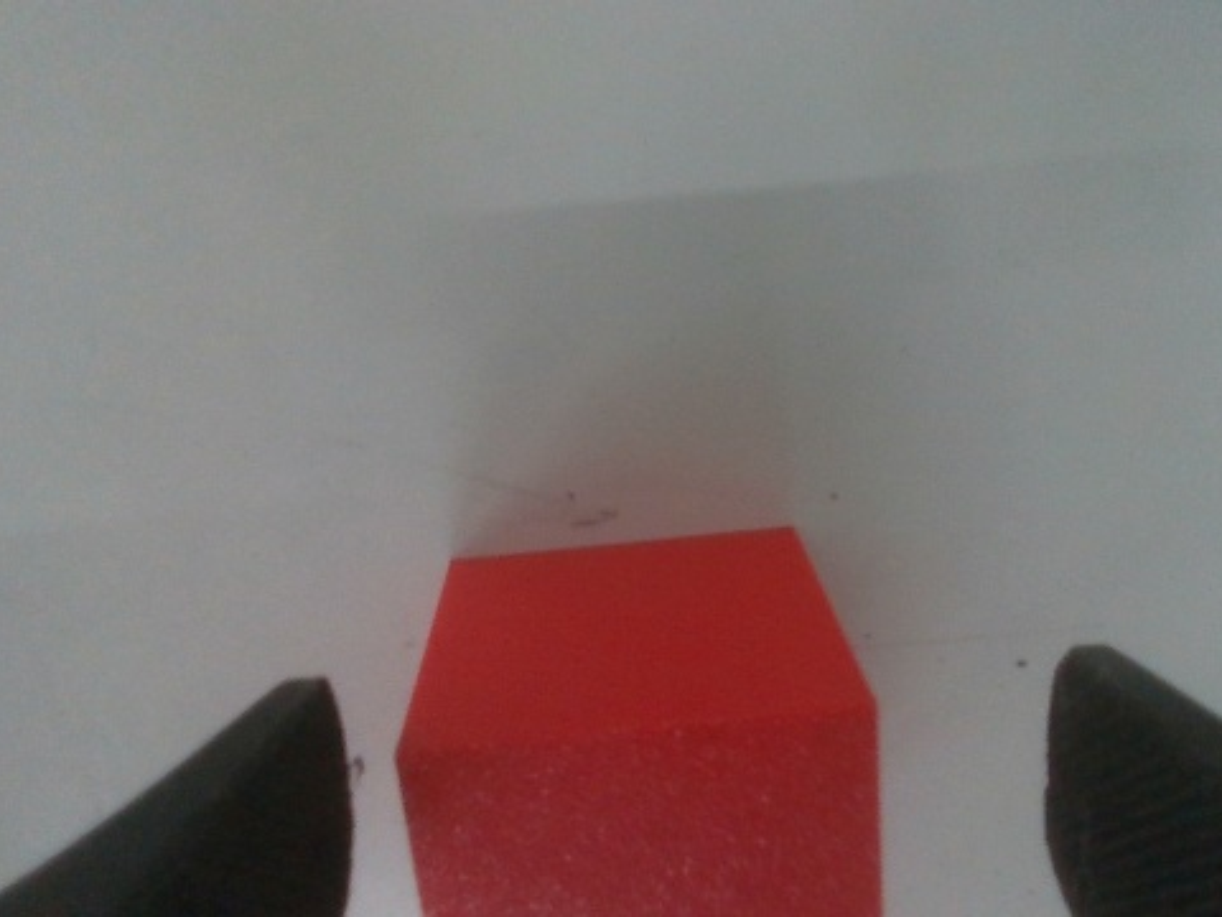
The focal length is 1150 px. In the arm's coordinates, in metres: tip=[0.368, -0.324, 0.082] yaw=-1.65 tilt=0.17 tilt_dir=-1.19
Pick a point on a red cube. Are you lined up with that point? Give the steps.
Red cube: at (640, 739)
Spot straight below the gripper: (707, 750)
Error right in the image ≈ -0.007 m
Error up in the image ≈ 0.001 m
Image right, in the arm's axes = (cos(yaw), sin(yaw)) = (cos(-1.65), sin(-1.65)) = (-0.079, -0.997)
Image up, in the arm's axes = (-sin(yaw), cos(yaw)) = (0.997, -0.079)
Move = error right × image right + error up × image up = -0.007 × (-0.079, -0.997) + 0.001 × (0.997, -0.079) = (0.002, 0.007) m
Goal = tip + move = (0.368, -0.324) + (0.002, 0.007) = (0.370, -0.317) m
Length of the move = √(0.002² + 0.007²) = 0.007 m
Lined up (within 0.02 m)? 0.007 < 0.02, so yes
